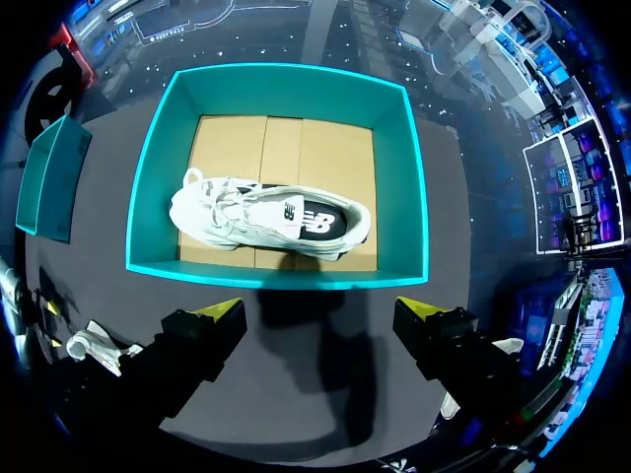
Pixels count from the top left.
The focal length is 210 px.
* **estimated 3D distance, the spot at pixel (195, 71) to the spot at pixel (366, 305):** 48.8 cm
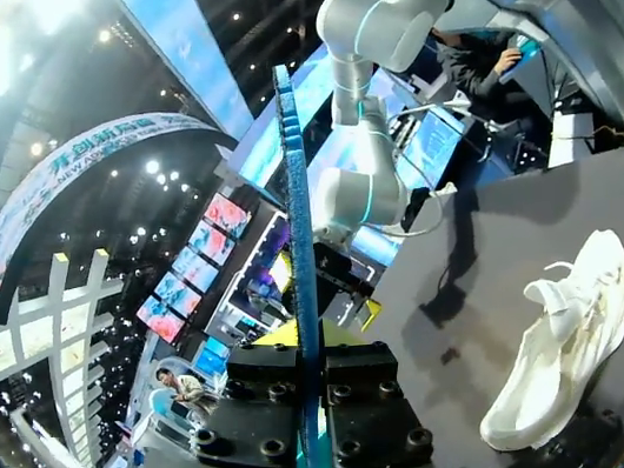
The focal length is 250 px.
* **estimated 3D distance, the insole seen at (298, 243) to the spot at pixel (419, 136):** 265.6 cm
